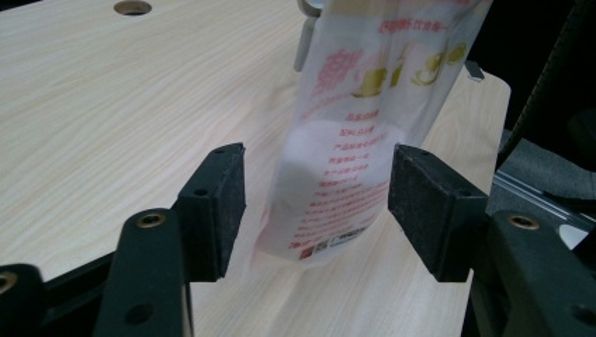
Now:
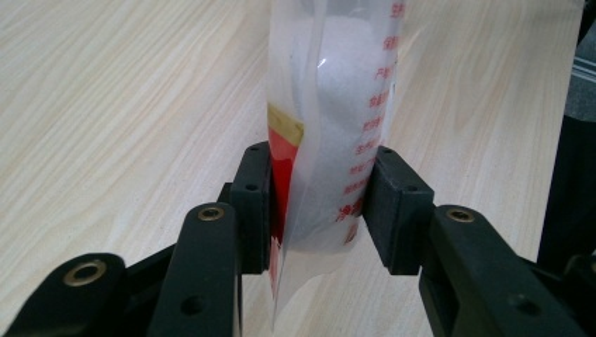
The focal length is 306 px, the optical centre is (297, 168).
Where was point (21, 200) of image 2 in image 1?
[35, 226]
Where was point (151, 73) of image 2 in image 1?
[169, 140]
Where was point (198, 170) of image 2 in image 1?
hidden
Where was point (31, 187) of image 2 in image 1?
[46, 217]
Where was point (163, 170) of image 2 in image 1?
hidden
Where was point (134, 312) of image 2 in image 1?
on the gripper
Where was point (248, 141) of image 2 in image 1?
hidden
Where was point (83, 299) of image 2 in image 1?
on the gripper
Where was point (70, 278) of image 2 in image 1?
on the gripper
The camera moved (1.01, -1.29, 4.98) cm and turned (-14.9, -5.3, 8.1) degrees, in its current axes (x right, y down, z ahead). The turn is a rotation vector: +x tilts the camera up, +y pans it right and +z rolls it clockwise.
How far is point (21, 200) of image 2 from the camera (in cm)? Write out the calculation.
Same point in image 1: (35, 226)
Lens distortion: small
Without the rotation = (35, 226) rotated by (14.9, 5.3, -8.1) degrees = (91, 176)
Disparity in x = 91 - 21 = 70 px
Pixels from centre = 91 - 297 = -206 px
Depth = (focal length * move right - pixels from centre * move ahead) / disparity = (306 * 1.01 - (-206) * 4.98) / 70 = (309.06 - (-1025.88)) / 70 = 1334.94 / 70 = 19.1 cm
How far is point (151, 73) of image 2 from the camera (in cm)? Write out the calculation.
Same point in image 1: (169, 140)
Lens distortion: small
Without the rotation = (169, 140) rotated by (14.9, 5.3, -8.1) degrees = (187, 76)
Disparity in x = 187 - 151 = 36 px
Pixels from centre = 187 - 297 = -110 px
Depth = (focal length * move right - pixels from centre * move ahead) / disparity = (306 * 1.01 - (-110) * 4.98) / 36 = (309.06 - (-547.8)) / 36 = 856.86 / 36 = 23.8 cm
